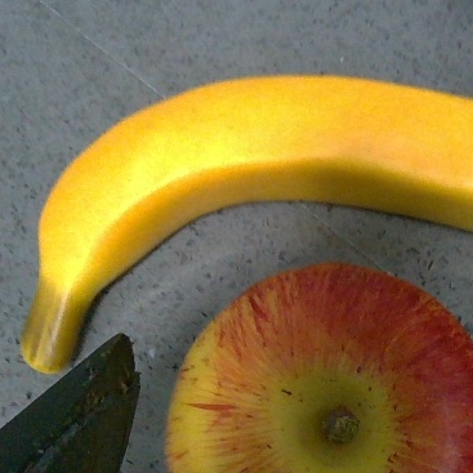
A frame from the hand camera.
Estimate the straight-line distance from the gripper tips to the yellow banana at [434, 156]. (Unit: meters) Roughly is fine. 0.07
